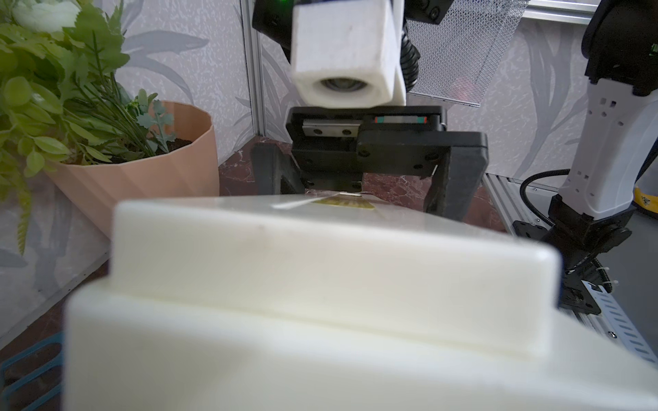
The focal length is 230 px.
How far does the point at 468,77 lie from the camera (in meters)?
0.538

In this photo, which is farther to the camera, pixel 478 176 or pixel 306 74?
pixel 478 176

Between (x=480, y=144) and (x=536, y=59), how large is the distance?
0.641 meters

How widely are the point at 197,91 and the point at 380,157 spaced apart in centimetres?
55.5

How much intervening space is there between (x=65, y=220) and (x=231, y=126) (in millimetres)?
421

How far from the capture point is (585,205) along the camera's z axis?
1.130ft

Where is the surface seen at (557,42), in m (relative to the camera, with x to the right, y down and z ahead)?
(0.509, -0.335, 0.510)

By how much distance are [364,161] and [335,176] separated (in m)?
0.035

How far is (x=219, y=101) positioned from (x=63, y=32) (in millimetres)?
450

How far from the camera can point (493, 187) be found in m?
0.648

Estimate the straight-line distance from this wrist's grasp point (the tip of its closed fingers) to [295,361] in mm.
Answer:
62

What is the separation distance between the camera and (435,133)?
5.12 inches

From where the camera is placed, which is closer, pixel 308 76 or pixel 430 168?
pixel 308 76

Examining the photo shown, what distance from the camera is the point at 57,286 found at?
0.339 m

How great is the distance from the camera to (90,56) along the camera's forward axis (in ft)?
0.690

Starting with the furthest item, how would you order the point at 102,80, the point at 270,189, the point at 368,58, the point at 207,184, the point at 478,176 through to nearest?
the point at 207,184, the point at 102,80, the point at 270,189, the point at 478,176, the point at 368,58

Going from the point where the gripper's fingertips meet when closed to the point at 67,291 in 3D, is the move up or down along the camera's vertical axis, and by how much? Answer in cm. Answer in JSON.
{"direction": "down", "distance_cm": 6.9}

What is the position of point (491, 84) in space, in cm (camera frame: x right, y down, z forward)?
(41.4, -28.4, 58.3)

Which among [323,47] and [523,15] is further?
[523,15]

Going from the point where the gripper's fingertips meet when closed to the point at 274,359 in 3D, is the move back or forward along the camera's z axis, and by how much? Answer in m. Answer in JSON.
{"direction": "back", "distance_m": 0.056}

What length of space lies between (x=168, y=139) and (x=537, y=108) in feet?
2.724

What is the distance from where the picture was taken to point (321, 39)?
7.1 cm

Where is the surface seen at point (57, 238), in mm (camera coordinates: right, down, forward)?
(-393, 46, 334)

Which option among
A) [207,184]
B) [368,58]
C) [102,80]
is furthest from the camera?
[207,184]

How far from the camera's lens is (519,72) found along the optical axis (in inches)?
21.84

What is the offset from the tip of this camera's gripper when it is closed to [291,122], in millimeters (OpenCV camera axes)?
(-25, -102, 60)

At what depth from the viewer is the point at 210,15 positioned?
0.519m
